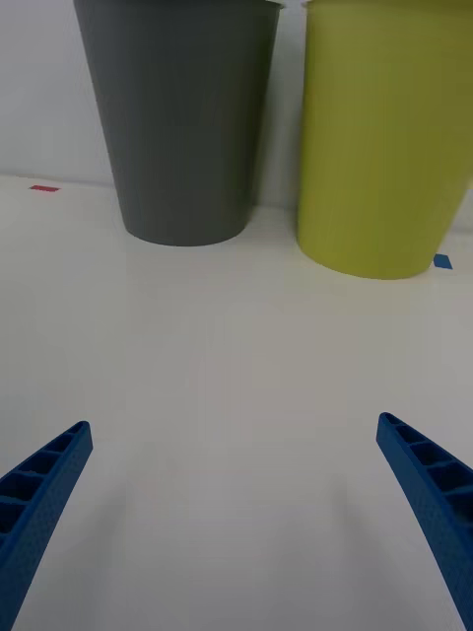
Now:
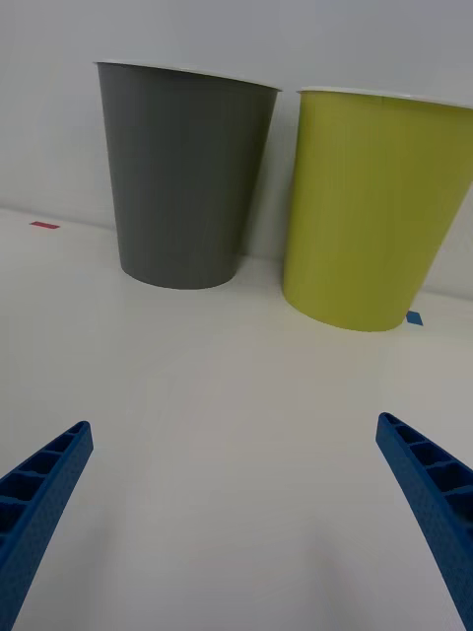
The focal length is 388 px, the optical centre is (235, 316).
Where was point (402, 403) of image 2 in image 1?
[431, 358]
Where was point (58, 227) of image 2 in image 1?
[57, 189]
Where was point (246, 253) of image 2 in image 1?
[257, 202]
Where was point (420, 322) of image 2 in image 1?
[449, 267]
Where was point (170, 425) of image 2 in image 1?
[182, 396]
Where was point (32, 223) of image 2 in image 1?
[30, 187]
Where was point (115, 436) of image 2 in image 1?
[125, 411]
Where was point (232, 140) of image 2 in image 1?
[230, 73]
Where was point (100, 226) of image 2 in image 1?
[101, 184]
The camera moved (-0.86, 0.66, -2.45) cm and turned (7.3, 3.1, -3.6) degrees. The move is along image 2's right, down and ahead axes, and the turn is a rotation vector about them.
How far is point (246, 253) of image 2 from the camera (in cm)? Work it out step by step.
Match in image 1: (257, 202)
Lens distortion: small
Corrected for the turn = (257, 202) rotated by (-7.3, -3.1, 3.6) degrees = (241, 255)
Shift in x = 241 - 246 = -5 px, too small to triangulate
Depth by eye: about 61.1 cm
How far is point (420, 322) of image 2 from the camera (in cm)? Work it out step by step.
Match in image 1: (449, 267)
Lens distortion: small
Corrected for the turn = (449, 267) rotated by (-7.3, -3.1, 3.6) degrees = (422, 330)
Shift in y = 330 - 322 = 8 px, too small to triangulate
Depth by eye: about 47.6 cm
